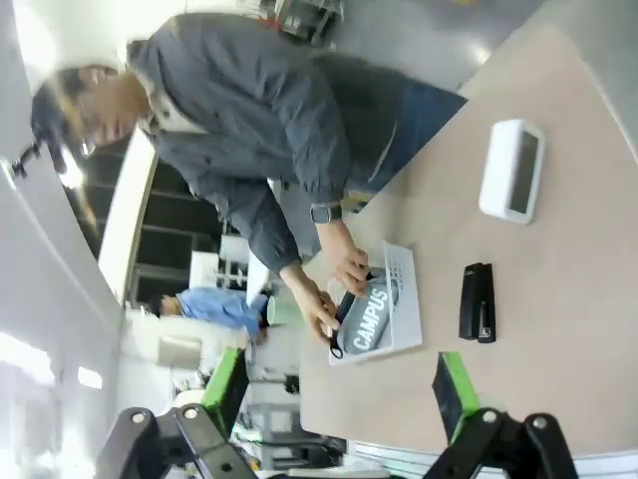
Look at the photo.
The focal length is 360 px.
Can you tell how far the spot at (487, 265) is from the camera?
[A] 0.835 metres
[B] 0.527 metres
[B] 0.527 metres
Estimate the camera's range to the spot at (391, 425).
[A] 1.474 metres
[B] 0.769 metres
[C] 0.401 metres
[B] 0.769 metres
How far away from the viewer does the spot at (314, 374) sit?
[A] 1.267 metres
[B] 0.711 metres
[A] 1.267 metres
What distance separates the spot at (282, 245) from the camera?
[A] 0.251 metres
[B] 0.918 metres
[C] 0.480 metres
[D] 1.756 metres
[B] 0.918 metres
